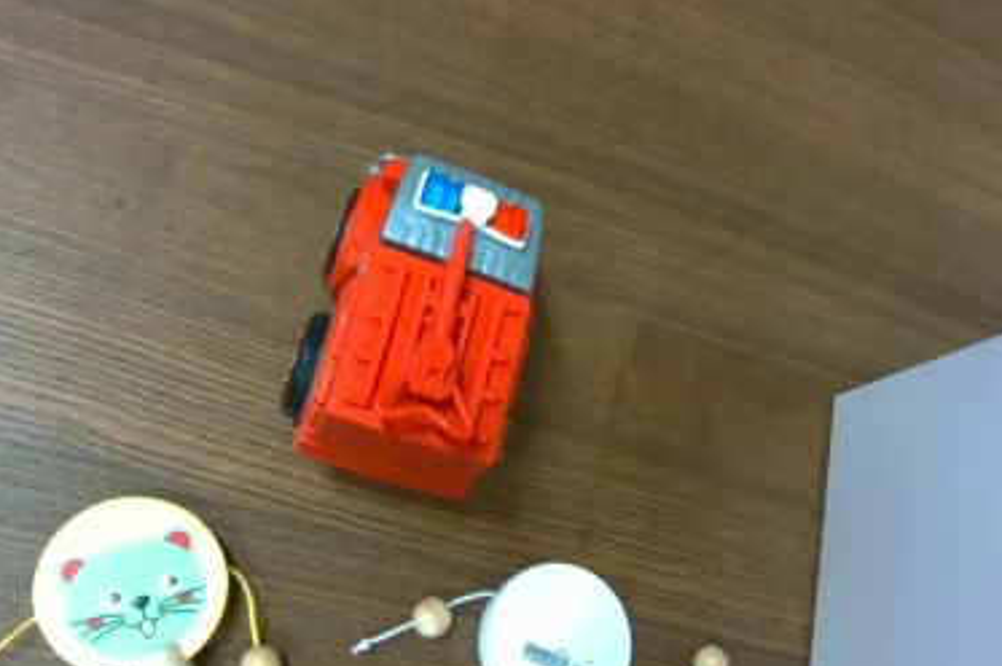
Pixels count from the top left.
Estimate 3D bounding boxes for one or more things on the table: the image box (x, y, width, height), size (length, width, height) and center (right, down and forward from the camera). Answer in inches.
1. red toy truck: [282, 156, 261, 341]; [3.2, 2.1, 2.9]; [-1.1, 0.1, 9.8] in

